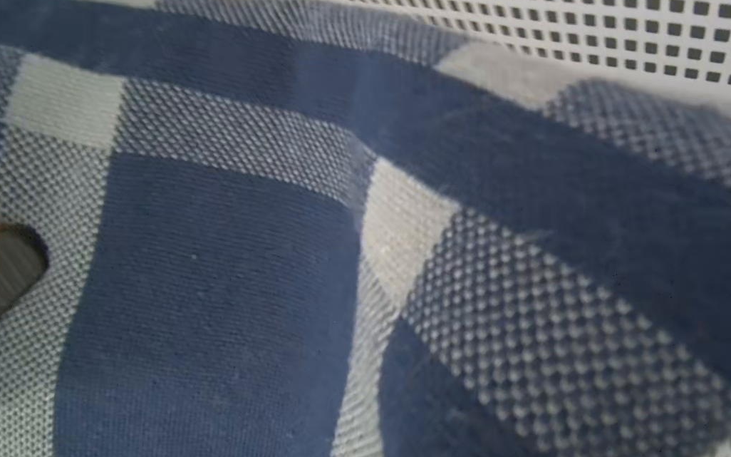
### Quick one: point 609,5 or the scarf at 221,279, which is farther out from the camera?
Point 609,5

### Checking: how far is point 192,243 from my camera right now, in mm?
138 mm

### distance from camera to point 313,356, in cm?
12.6 cm

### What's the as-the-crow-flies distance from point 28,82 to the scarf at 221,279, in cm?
7.6 cm

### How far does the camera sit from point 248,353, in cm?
13.5 cm

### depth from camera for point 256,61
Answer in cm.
13.6 cm

